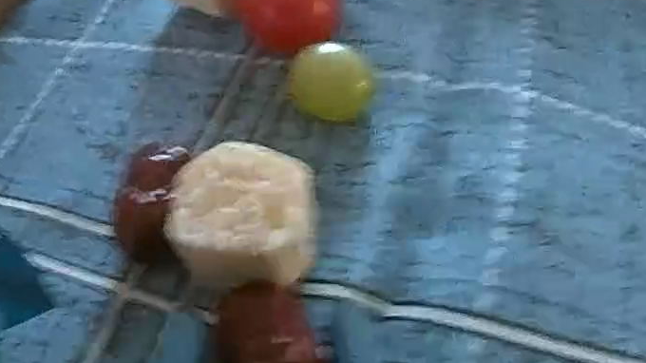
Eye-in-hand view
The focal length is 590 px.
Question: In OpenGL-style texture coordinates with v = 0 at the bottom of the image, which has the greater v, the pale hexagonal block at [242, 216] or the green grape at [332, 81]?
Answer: the green grape

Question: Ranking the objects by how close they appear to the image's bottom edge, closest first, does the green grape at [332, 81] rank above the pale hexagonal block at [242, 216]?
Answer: no

